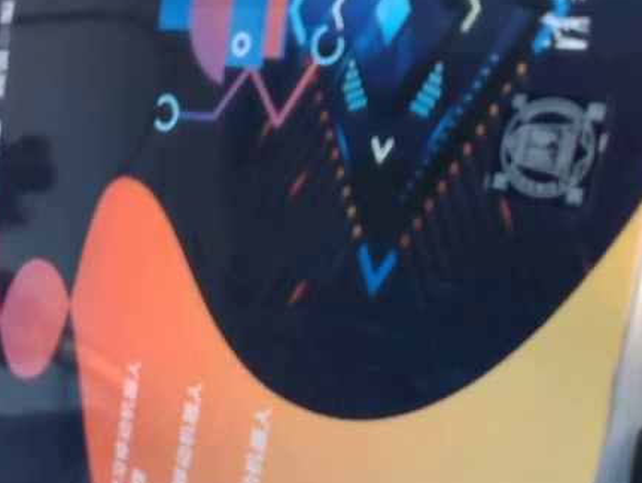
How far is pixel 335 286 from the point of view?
12.9 cm

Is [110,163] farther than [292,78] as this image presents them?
Yes

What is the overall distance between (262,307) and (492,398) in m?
0.039

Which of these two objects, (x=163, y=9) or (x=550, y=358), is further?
(x=163, y=9)

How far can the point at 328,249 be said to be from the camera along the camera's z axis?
0.423ft

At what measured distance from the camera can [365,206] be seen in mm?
125

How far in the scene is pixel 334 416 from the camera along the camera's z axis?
130 mm

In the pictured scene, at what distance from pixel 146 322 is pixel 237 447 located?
27mm

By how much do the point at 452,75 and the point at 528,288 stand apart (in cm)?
2.9

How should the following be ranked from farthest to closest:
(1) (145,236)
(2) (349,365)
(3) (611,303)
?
(1) (145,236)
(2) (349,365)
(3) (611,303)

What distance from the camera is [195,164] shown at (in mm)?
143

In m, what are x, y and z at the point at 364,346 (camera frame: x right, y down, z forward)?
(0.006, 0.015, 0.126)

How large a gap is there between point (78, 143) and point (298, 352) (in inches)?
2.28

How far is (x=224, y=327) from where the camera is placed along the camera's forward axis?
0.141 meters

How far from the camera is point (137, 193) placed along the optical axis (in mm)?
152

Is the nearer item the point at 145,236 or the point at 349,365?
the point at 349,365

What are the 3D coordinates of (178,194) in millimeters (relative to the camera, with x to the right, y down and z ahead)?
(-23, -8, 146)

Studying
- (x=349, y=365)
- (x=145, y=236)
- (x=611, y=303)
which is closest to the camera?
(x=611, y=303)

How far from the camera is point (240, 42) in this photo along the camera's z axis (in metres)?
0.137

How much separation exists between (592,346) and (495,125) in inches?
1.16

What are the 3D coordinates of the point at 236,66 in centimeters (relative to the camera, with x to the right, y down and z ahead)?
(-1.3, -2.6, 13.7)

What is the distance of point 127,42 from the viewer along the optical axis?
151mm

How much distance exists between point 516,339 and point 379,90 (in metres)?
0.038
